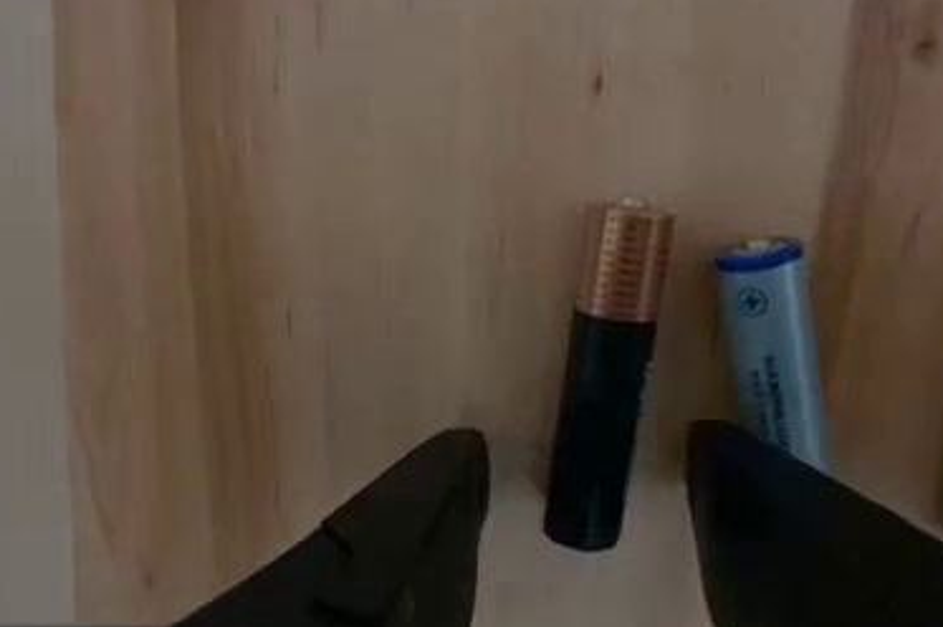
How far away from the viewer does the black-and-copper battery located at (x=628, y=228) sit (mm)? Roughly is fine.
About 95 mm.
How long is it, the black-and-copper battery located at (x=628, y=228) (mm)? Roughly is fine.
About 44 mm.
